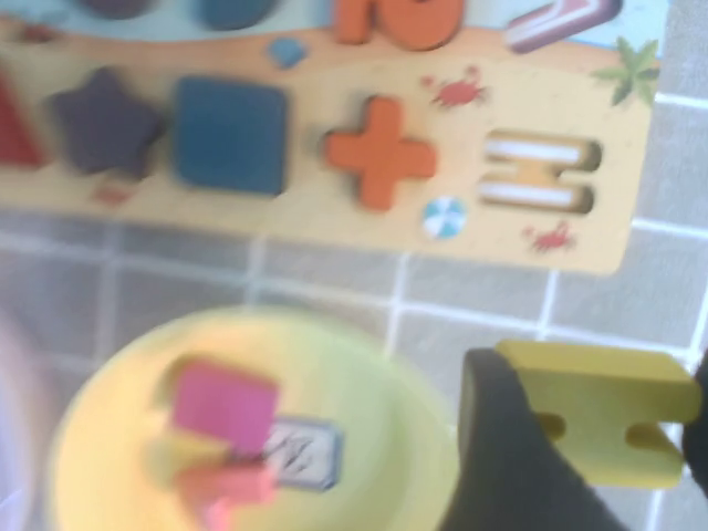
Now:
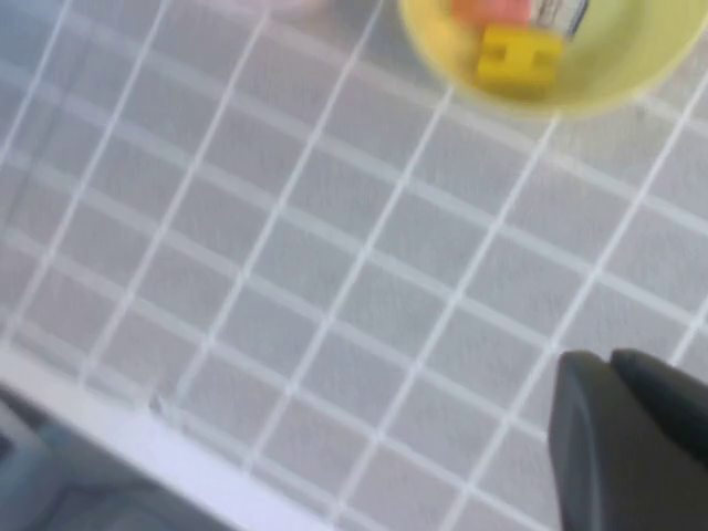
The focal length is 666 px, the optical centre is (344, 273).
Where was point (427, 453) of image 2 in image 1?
out of view
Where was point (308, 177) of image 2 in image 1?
out of view
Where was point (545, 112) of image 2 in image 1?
out of view
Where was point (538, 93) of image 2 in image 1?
out of view
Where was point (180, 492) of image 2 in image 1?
out of view
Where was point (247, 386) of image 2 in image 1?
out of view
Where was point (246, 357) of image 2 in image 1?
out of view
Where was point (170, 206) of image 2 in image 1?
out of view
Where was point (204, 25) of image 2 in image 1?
out of view
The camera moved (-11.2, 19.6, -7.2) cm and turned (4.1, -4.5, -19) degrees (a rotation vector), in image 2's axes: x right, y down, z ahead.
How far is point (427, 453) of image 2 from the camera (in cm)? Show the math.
Same point in image 1: out of view, so can't triangulate
Depth by eye ≈ 31.6 cm
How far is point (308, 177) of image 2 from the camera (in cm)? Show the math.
Same point in image 1: out of view, so can't triangulate
Depth by eye ≈ 32.2 cm
